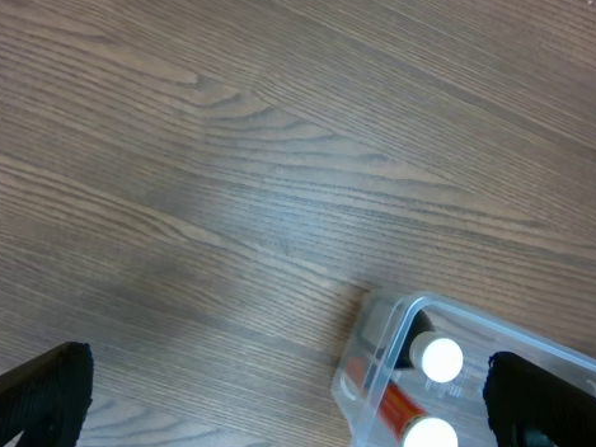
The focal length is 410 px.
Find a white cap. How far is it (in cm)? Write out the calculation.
Position in the image: (436, 354)
Opposite edges: (411, 344), (460, 368)
Size in the image = √((460 - 411)² + (368 - 344)²) = 55 px
Real size ≈ 3.5 cm
Depth = focal length × real size / size in the image = 410 × 3.5 / 55 = 26.1 cm
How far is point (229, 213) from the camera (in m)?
0.361
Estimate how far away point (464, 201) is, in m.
0.404
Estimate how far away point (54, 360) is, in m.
0.081
